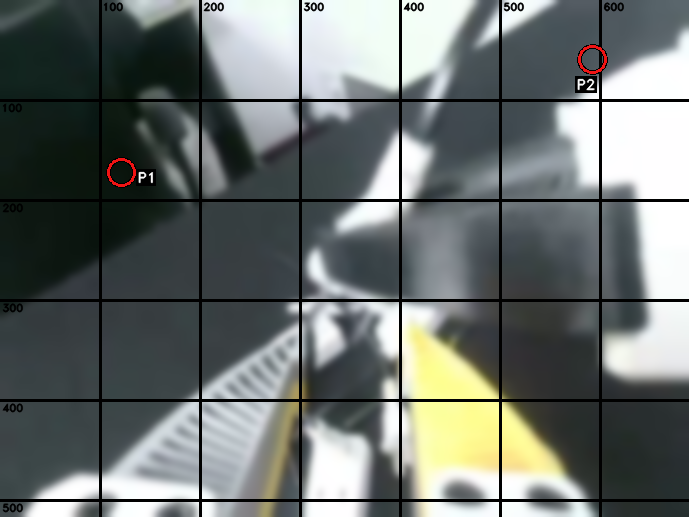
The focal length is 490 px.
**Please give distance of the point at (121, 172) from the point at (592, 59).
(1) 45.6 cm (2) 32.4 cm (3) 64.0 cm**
(3) 64.0 cm

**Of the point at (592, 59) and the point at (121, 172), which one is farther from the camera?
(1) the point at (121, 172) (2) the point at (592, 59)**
(1) the point at (121, 172)

